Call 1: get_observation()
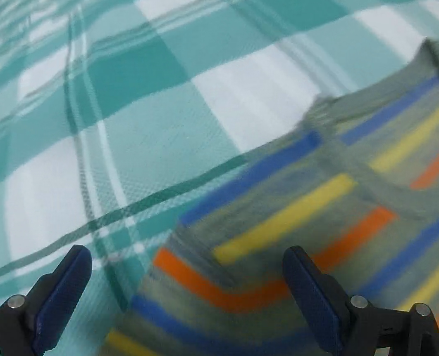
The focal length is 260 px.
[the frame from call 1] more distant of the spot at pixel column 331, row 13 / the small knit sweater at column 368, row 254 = the spot at pixel column 331, row 13
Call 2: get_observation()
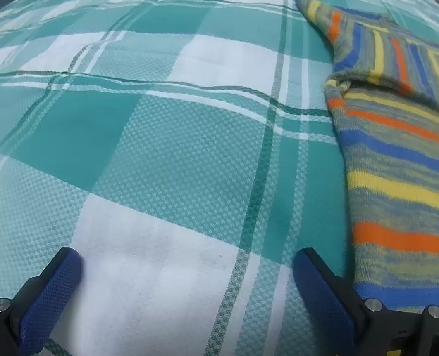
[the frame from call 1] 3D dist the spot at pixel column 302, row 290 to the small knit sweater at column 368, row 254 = 5.2 centimeters
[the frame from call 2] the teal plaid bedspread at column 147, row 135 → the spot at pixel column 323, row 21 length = 21.1 centimeters
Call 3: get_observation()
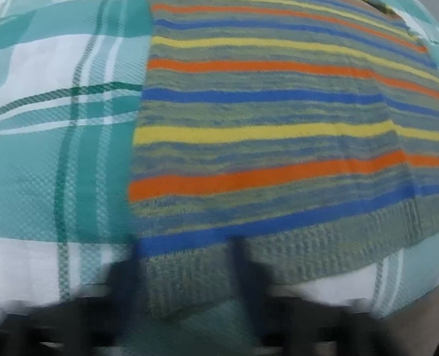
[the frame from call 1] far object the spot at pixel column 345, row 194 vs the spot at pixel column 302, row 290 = the spot at pixel column 345, row 194
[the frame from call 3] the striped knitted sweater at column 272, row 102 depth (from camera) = 14.3 centimeters
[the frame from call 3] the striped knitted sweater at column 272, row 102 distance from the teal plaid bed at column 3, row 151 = 16.2 centimeters
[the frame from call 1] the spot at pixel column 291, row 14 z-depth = 19.1 centimeters
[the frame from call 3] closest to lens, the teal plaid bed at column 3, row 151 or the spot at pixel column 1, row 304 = the spot at pixel column 1, row 304
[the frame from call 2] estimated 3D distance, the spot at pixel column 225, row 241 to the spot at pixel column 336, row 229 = 4.9 centimeters
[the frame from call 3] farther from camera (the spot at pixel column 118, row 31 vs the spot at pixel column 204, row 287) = the spot at pixel column 118, row 31
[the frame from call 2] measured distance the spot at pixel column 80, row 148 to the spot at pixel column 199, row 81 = 8.4 centimeters
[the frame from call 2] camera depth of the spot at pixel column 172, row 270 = 9.0 centimeters
